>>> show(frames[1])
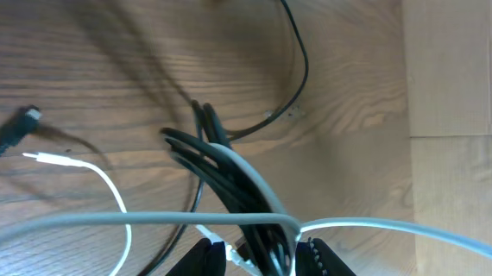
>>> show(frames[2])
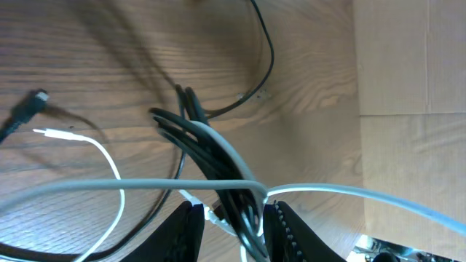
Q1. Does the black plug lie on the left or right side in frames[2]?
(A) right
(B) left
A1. (B)

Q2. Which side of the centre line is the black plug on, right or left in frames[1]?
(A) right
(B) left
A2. (B)

